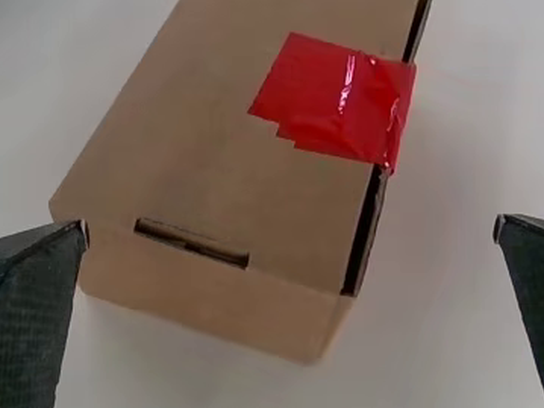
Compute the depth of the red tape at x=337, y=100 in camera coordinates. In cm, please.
20.5
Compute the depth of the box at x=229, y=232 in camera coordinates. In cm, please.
17.3
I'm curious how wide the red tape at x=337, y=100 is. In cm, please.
5.0
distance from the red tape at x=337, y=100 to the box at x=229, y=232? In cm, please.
6.4
